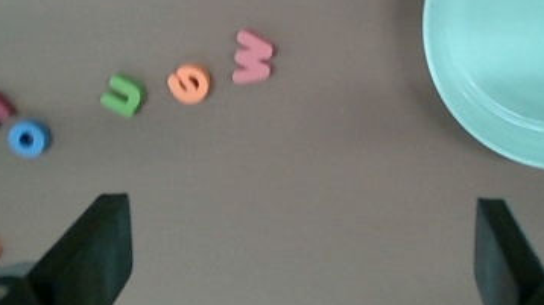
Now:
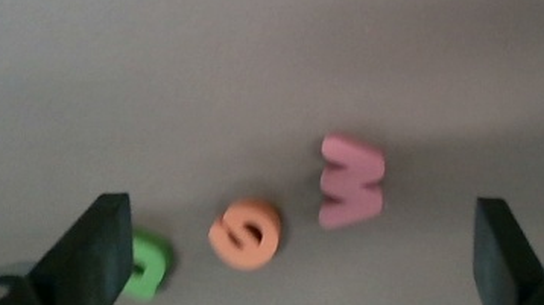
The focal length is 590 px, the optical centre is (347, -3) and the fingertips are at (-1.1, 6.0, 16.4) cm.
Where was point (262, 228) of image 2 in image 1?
[199, 79]
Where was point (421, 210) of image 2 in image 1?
[293, 78]
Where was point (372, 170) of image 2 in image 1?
[265, 52]
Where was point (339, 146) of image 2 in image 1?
[247, 37]
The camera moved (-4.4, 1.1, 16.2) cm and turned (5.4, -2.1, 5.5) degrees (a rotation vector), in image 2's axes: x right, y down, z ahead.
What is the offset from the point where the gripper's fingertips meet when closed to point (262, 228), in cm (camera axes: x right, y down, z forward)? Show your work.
Match in image 1: (199, 79)
Lens distortion: small
With the camera's turn undone = (199, 79) rotated by (-5.4, 2.1, -5.5) degrees = (230, 149)
Shift in y = 149 − 228 = -79 px
Pixels from centre = 149 − (-3) = 152 px
Depth = (focal length × move down − pixels from centre × move ahead) ÷ shift = (590 × 1.1 − 152 × 16.2) ÷ (-79) = (649 − 2462.4) ÷ (-79) = -1813.4 ÷ (-79) = 23.0 cm
Right of the camera = (x − centre x) × depth ÷ focal length = (262 − 347) × 23.0 ÷ 590 = -3.3 cm
Down from the camera = (y − centre y) × depth ÷ focal length = (228 − (-3)) × 23.0 ÷ 590 = 9.0 cm
Offset = (right, down, depth) − fingertips = (-3.3, 9.0, 23.0) − (-1.1, 6.0, 16.4) = (-2.2, 3.0, 6.6) cm
Is that point where the fingertips would close? no
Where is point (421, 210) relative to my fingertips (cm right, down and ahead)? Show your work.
Match in image 1: (293, 78)
Lens distortion: small
With the camera's turn undone = (293, 78) rotated by (-5.4, 2.1, -5.5) degrees = (325, 139)
Shift in x = 325 − 421 = -96 px
Pixels from centre = 325 − 347 = -22 px
Depth = (focal length × move right − pixels from centre × move ahead) ÷ shift = (590 × (-4.4) − (-22) × 16.2) ÷ (-96) = (-2596 − (-356.4)) ÷ (-96) = -2239.6 ÷ (-96) = 23.3 cm
Right of the camera = (x − centre x) × depth ÷ focal length = (421 − 347) × 23.3 ÷ 590 = 2.9 cm
Down from the camera = (y − centre y) × depth ÷ focal length = (210 − (-3)) × 23.3 ÷ 590 = 8.4 cm
Offset = (right, down, depth) − fingertips = (2.9, 8.4, 23.3) − (-1.1, 6.0, 16.4) = (4.0, 2.4, 6.9) cm
Is that point where the fingertips would close? no
